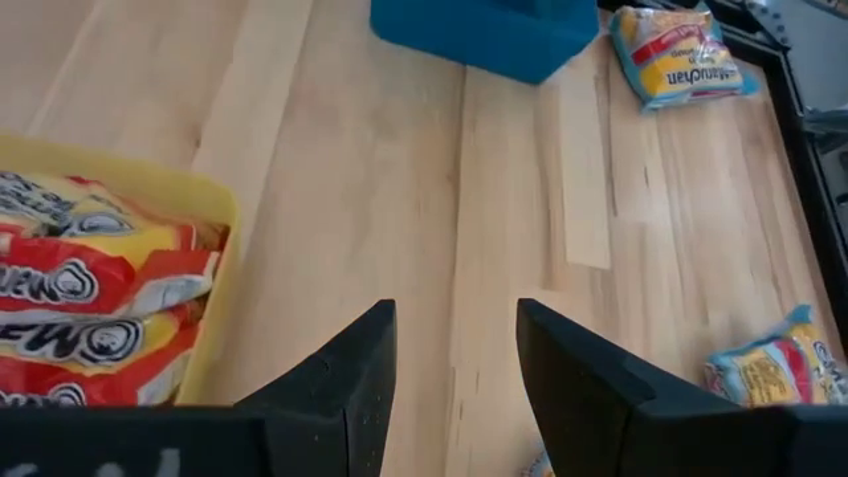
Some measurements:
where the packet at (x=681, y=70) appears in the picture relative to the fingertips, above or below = above
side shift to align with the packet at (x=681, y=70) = 0.236m to the right
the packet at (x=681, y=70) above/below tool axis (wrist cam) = 0.065m up
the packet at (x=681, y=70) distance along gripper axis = 0.340m
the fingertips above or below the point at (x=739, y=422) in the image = above
